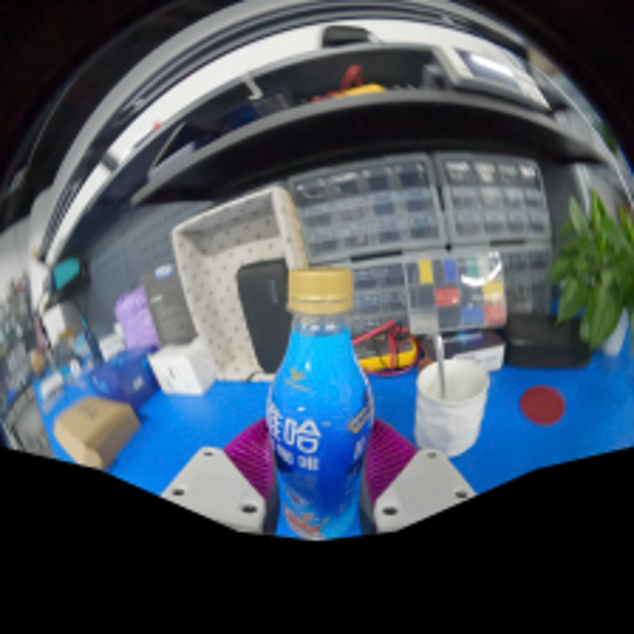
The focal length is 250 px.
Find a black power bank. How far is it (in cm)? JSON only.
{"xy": [250, 284], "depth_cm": 41.8}
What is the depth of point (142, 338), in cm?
57.2
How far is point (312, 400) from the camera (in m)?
0.09
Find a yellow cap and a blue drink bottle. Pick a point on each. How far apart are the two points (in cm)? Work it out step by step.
Yellow cap: at (321, 290), depth ≈ 9.4 cm
Blue drink bottle: at (318, 425), depth ≈ 9.3 cm
Gap across the image ≈ 5.4 cm
Depth gap = 9.4 − 9.3 = 0.1 cm
Distance = √(gap across the image² + depth gap²) = √(5.4² + 0.1²) = 5.4 cm
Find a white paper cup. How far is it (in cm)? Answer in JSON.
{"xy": [451, 406], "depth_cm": 19.2}
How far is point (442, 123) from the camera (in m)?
0.30
